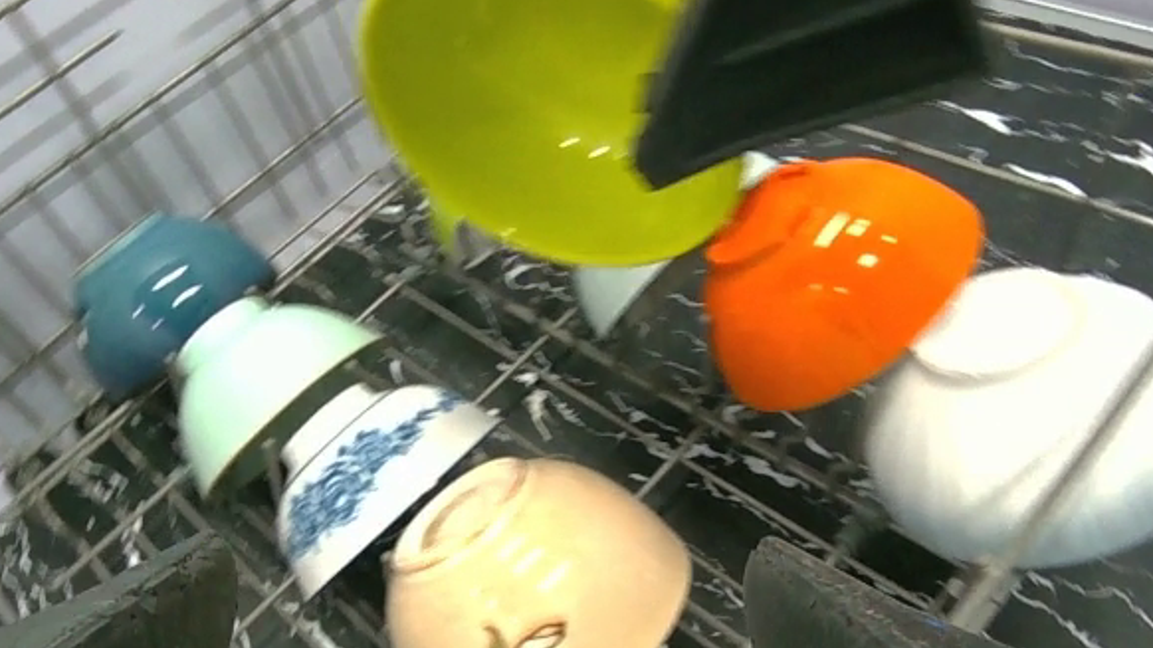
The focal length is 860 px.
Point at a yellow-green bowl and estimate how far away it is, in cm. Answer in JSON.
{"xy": [508, 50], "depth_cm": 26.6}
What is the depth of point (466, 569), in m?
0.281
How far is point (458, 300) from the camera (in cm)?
55.0
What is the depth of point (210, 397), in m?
0.401
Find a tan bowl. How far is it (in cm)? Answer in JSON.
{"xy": [537, 565], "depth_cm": 27.7}
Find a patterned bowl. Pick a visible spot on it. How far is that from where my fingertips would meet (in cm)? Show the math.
Where the fingertips would meet: at (487, 552), depth ≈ 14.9 cm
Patterned bowl: at (379, 442), depth ≈ 34.3 cm
Forward = object depth − fingertip depth = 34.3 − 14.9 = 19.4 cm
Right of the fingertips ≈ -4.6 cm
Down from the fingertips ≈ -2.1 cm
Distance = √(forward² + right² + down²) = √(19.4² + (-4.6)² + (-2.1)²) = 20.0 cm
